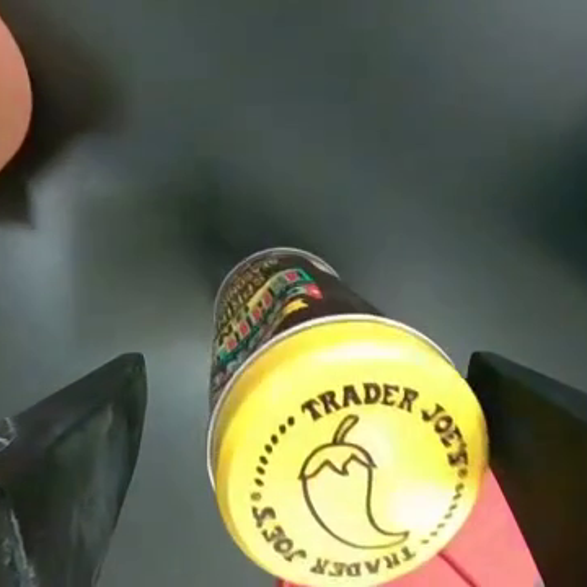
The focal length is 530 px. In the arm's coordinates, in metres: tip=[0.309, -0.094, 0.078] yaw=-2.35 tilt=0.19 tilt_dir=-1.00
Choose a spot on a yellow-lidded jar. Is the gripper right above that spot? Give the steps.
Yellow-lidded jar: at (346, 449)
Where the gripper would land: (324, 378)
Error right in the picture ≈ 0.001 m
Error up in the picture ≈ -0.004 m
Picture right, in the arm's axes = (cos(yaw), sin(yaw)) = (cos(-2.35), sin(-2.35)) = (-0.703, -0.711)
Picture up, in the arm's axes = (-sin(yaw), cos(yaw)) = (0.711, -0.703)
Move = error right · picture right + error up · picture up = 0.001 · (-0.703, -0.711) + (-0.004) · (0.711, -0.703) = (-0.004, 0.002) m
New position = tip + move = (0.309, -0.094) + (-0.004, 0.002) = (0.305, -0.092) m
Length of the move = √((-0.004)² + 0.002²) = 0.004 m
Lined up (within 0.02 m)? 0.004 < 0.02, so yes
